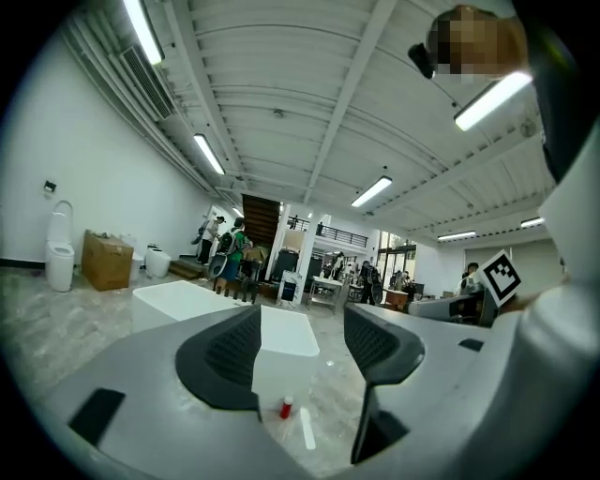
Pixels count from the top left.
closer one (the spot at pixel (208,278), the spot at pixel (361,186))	spot at pixel (361,186)
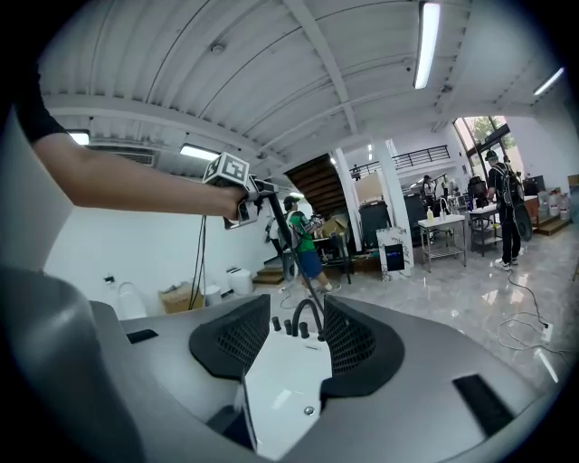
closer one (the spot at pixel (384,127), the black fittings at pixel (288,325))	black fittings at pixel (288,325)
